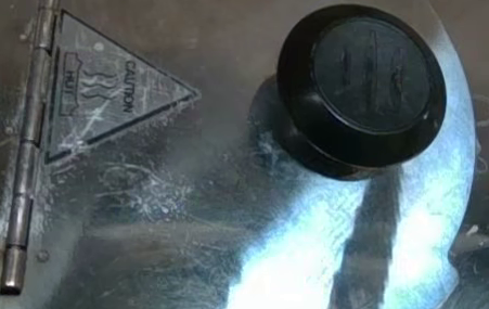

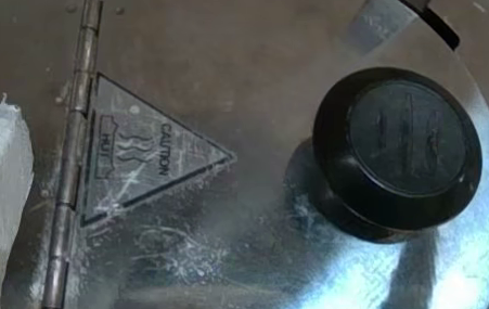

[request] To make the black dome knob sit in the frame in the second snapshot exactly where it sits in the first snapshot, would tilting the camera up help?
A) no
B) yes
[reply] A
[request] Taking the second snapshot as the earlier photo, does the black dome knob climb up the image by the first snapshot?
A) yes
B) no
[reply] A
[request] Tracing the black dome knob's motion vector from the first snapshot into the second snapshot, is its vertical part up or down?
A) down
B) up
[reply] A
